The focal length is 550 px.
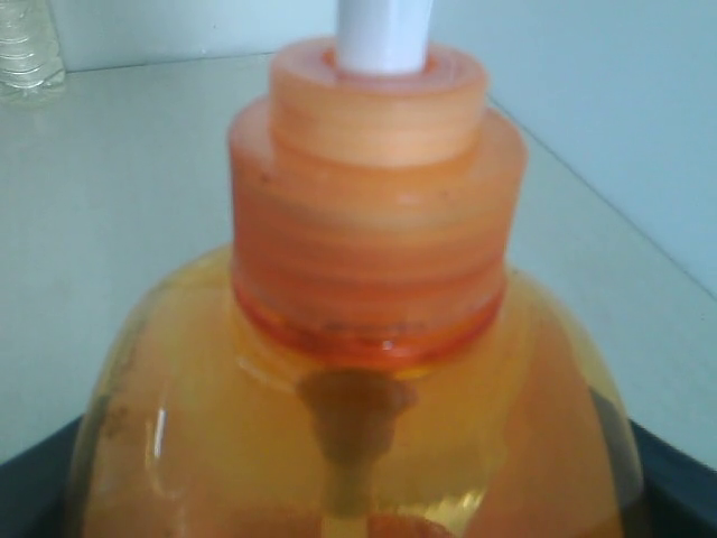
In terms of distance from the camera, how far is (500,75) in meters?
0.57

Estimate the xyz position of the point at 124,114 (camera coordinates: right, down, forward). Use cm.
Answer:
(-20.7, -11.7, 49.6)

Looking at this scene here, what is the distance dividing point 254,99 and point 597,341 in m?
0.37

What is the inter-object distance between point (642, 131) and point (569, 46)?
0.335 feet

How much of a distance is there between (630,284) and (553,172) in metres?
0.14

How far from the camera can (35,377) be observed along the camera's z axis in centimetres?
30.1

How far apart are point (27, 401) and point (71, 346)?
3.7 centimetres

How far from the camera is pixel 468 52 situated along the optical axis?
1.976 ft

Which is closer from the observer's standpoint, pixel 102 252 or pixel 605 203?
pixel 102 252

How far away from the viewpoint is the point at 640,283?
41.9 cm

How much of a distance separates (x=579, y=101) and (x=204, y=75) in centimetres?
36.1

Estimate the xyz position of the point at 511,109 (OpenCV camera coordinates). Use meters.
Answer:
(0.156, -0.139, 0.561)

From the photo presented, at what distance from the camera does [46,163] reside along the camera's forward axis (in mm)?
435

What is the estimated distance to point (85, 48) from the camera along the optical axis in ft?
1.71

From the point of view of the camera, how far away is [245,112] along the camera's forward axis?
1.691ft

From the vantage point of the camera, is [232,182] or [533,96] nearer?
[232,182]

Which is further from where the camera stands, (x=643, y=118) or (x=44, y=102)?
(x=44, y=102)

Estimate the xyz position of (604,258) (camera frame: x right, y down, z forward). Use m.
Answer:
(0.194, 0.009, 0.435)

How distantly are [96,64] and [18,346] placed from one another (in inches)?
12.91

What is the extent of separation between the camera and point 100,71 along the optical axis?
1.780ft

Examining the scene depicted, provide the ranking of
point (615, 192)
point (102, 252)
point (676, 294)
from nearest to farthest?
point (102, 252) → point (676, 294) → point (615, 192)

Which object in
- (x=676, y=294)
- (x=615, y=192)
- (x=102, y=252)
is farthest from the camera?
(x=615, y=192)

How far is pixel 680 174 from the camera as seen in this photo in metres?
0.41
